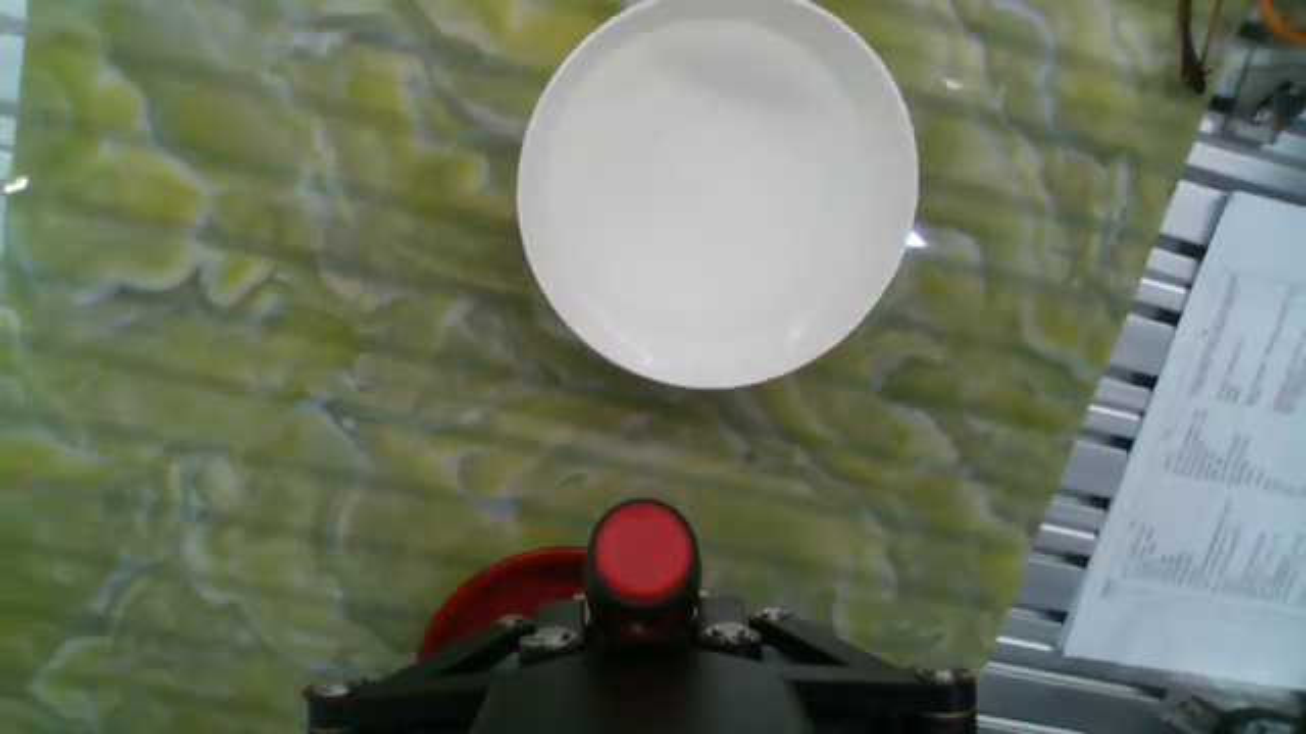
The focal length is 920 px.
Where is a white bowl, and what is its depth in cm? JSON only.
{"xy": [719, 174], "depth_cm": 47.4}
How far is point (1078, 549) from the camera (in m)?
0.57
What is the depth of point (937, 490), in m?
0.56
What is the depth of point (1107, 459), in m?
0.56
